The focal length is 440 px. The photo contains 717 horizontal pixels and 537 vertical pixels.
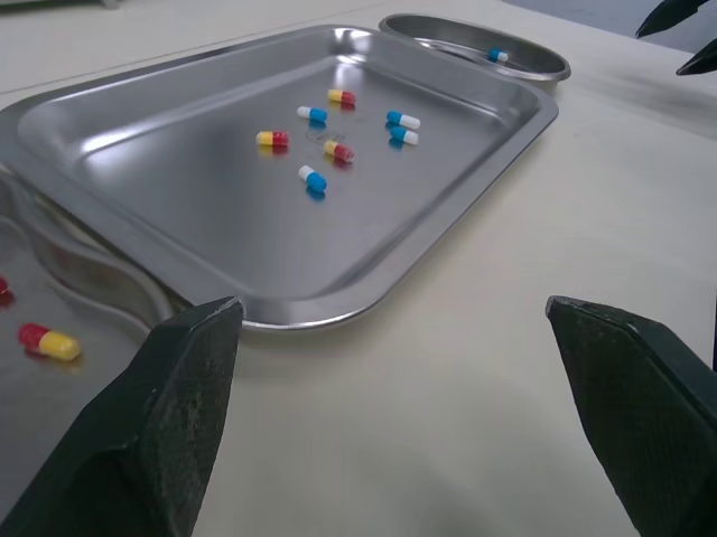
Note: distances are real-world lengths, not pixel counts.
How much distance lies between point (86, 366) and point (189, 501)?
0.307 ft

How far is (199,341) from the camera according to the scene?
75 millimetres

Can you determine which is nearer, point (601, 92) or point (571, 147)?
point (571, 147)

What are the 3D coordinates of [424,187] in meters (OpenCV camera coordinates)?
(0.037, -0.046, 0.253)

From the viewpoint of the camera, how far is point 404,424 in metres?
0.145

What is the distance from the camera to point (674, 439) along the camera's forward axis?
6.3cm

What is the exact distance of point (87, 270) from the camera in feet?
0.503

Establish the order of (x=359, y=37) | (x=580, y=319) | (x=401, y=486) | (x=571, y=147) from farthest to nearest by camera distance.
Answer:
(x=359, y=37) > (x=571, y=147) > (x=401, y=486) > (x=580, y=319)

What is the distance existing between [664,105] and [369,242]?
37.7 centimetres

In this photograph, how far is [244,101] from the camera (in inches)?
12.08

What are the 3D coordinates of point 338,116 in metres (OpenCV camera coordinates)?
(-0.014, -0.105, 0.306)

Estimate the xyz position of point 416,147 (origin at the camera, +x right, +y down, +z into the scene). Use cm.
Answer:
(3.7, -7.9, 28.8)

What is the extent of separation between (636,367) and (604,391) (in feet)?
0.037

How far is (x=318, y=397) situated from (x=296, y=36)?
306 mm

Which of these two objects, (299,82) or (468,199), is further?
(299,82)

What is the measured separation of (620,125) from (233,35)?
0.344 m

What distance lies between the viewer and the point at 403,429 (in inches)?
5.67

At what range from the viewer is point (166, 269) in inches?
5.96

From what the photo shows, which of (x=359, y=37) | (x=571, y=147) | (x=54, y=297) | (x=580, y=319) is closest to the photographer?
(x=580, y=319)

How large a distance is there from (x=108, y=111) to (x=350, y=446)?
0.224 meters

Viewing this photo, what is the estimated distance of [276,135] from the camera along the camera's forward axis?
263 mm

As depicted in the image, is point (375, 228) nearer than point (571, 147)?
Yes

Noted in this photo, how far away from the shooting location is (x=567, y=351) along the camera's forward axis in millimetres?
93
